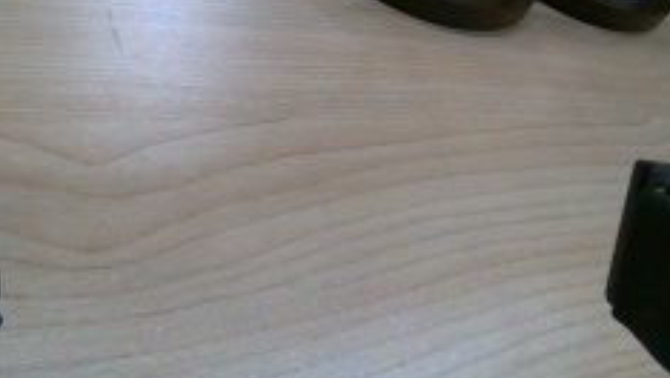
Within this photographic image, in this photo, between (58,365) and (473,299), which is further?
(473,299)

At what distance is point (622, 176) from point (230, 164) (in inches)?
5.58

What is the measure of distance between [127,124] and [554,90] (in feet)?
0.556

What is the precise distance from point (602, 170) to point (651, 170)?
0.501 feet

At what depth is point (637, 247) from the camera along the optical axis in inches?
3.41

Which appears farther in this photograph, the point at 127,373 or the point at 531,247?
the point at 531,247

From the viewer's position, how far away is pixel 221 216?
0.148 m

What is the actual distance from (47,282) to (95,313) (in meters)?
0.012

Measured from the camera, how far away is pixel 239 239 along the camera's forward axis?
14.6 cm

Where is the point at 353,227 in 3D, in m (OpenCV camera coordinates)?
(0.004, 0.010, 0.163)

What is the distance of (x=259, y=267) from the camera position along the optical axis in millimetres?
143

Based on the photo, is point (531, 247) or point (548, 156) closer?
point (531, 247)

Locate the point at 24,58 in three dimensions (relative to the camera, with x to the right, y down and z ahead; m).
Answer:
(-0.083, -0.035, 0.156)

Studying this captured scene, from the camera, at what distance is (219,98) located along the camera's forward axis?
0.176 meters

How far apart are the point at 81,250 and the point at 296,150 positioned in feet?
0.223

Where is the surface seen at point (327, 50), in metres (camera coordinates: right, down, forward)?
(-0.003, -0.047, 0.213)

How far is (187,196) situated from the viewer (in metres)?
0.148

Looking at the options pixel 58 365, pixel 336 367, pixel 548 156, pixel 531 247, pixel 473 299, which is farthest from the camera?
pixel 548 156

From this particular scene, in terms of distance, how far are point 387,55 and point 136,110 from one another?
3.95 inches

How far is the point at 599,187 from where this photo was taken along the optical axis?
0.219 m

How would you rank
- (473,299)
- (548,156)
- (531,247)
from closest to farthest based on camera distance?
(473,299), (531,247), (548,156)

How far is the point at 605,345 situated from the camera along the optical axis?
0.170 meters

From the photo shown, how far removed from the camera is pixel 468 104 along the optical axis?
0.731 feet
